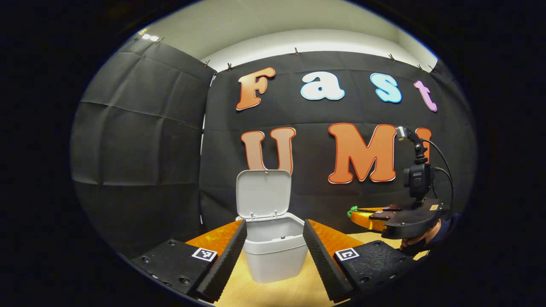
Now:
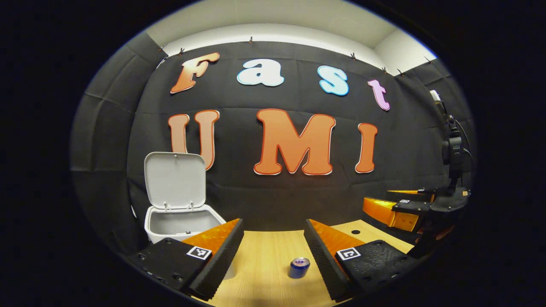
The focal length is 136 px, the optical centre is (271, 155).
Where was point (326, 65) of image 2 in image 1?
[375, 71]
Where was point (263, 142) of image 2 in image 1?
[336, 154]
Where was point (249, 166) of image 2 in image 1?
[324, 177]
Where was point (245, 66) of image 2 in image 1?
[304, 81]
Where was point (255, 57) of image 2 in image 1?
[310, 70]
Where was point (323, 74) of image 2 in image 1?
[376, 83]
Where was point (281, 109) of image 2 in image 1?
[349, 122]
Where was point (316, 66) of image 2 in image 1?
[368, 75]
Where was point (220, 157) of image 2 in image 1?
[296, 170]
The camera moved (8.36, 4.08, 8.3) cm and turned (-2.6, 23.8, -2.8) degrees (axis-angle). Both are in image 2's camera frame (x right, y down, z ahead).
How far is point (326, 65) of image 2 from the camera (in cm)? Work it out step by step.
Match in image 1: (375, 71)
Lens distortion: too large to triangulate
Depth by eye ≈ 61.8 cm
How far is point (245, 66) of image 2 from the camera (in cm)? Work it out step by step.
Match in image 1: (304, 81)
Lens distortion: too large to triangulate
Depth by eye ≈ 62.8 cm
